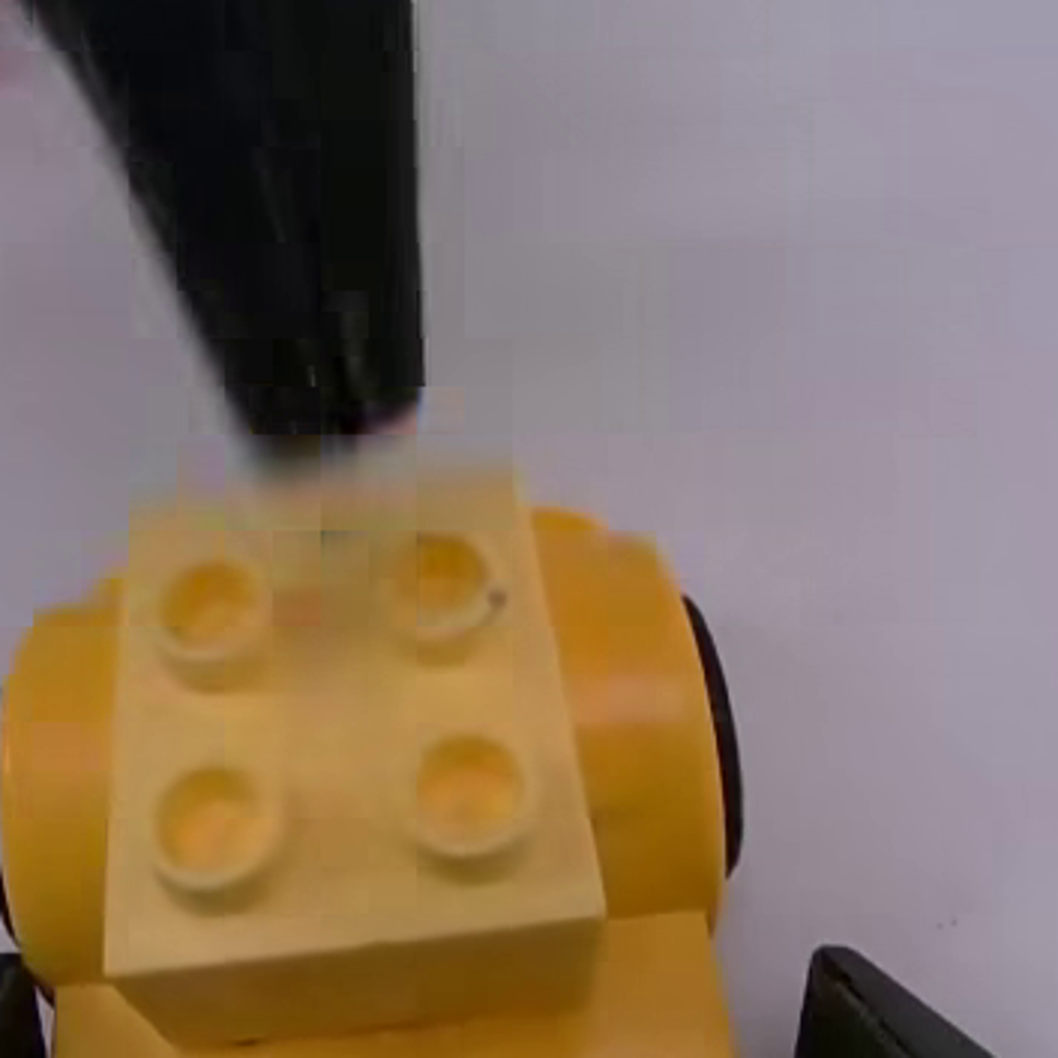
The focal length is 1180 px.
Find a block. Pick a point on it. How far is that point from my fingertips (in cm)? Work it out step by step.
Where the fingertips would meet: at (428, 1023), depth: about 9.5 cm
Block: at (352, 846), depth: about 7.7 cm
Ahead = object depth - fingertip depth = 7.7 - 9.5 = -1.8 cm
Right of the fingertips: about -0.5 cm
Down from the fingertips: about -1.8 cm
Total distance = sqrt(ahead^2 + right^2 + down^2) = sqrt((-1.8)^2 + (-0.5)^2 + (-1.8)^2) = 2.6 cm
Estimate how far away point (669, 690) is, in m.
0.090
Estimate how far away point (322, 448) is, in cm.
6.6
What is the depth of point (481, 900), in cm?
7.5
